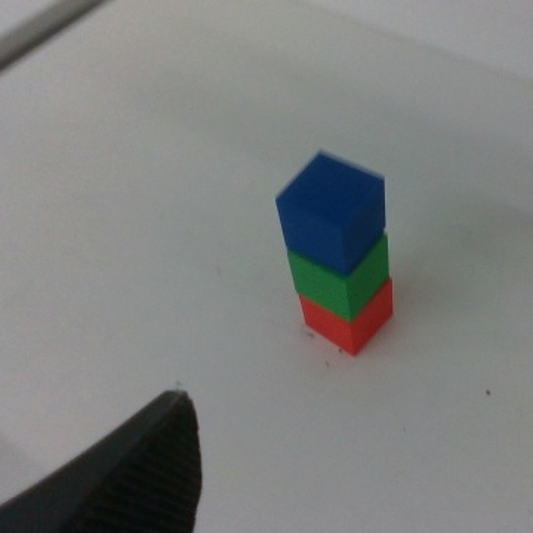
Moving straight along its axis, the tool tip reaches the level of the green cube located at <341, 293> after 32 cm.
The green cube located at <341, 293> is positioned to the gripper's left.
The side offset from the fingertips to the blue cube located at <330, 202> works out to 3 cm left.
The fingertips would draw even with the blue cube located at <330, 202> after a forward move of 30 cm.
